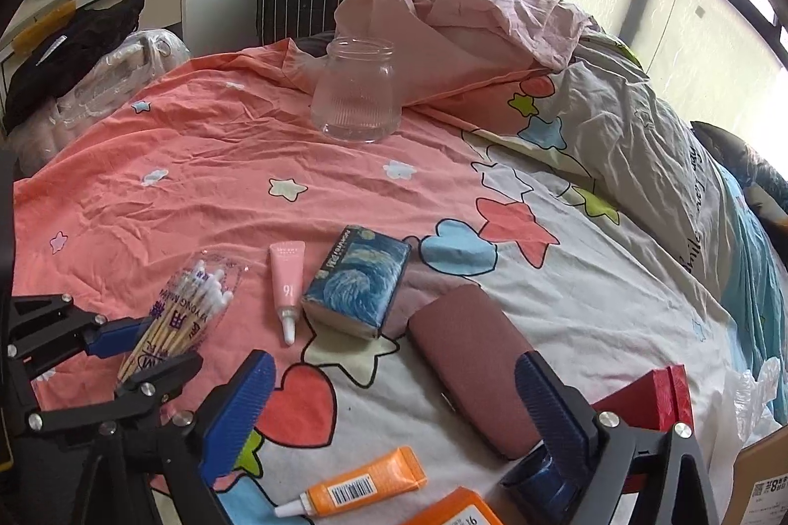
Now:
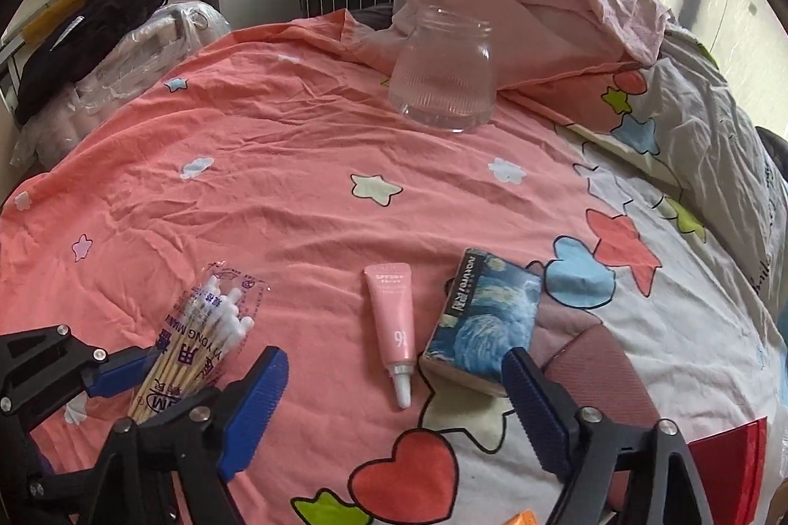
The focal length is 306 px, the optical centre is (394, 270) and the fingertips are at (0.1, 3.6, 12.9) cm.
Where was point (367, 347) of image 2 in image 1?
[267, 301]
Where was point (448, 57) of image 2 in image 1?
[357, 80]
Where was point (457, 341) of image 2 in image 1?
[326, 287]
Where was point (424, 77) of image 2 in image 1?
[338, 98]
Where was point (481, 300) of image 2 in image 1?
[349, 259]
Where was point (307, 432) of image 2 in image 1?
[219, 365]
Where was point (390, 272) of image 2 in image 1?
[288, 246]
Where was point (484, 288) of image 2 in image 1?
[353, 251]
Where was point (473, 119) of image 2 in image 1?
[382, 131]
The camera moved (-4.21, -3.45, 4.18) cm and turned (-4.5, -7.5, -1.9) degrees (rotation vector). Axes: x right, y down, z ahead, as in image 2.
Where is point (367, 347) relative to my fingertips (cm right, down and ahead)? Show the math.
Same point in image 1: (267, 301)
Lens distortion: small
Corrected for the turn = (267, 301) rotated by (4.5, 7.5, 1.9) degrees = (312, 273)
Parallax in y = 273 − 347 = -74 px
Pixels from centre = 273 − 270 = 3 px
Depth = (focal length × move down − pixels from centre × move ahead) / parallax = (306 × (-3.45) − 3 × 4.18) / (-74) = (-1055.7 − 12.54) / (-74) = -1068.24 / (-74) = 14.4 cm
Right of the camera = (x − centre x) × depth / focal length = (367 − 394) × 14.4 / 306 = -1.3 cm
Down from the camera = (y − centre y) × depth / focal length = (347 − 270) × 14.4 / 306 = 3.6 cm
Offset = (right, down, depth) − fingertips = (-1.3, 3.6, 14.4) − (0.1, 3.6, 12.9) = (-1.4, 0.0, 1.5) cm
Between the fingers? no
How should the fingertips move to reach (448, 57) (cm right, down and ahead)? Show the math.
Same point in image 1: (357, 80)
Lens distortion: too large to triangulate
Depth ≈ 20.3 cm
Right of the camera ≈ 4.4 cm
Down from the camera ≈ -17.4 cm
Offset = (right, down, depth) − fingertips = (4.4, -17.4, 20.3) − (0.1, 3.6, 12.9) = (4.3, -21.0, 7.4) cm
Between the fingers? no
